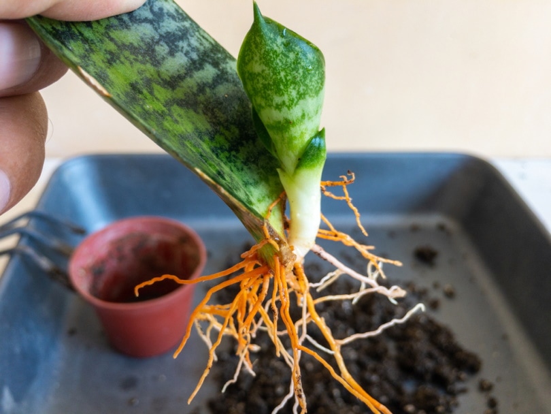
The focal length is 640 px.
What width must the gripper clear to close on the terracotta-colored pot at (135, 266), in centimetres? About 6.0 centimetres.
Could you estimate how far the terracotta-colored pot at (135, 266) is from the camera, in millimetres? Depth: 284 millimetres.
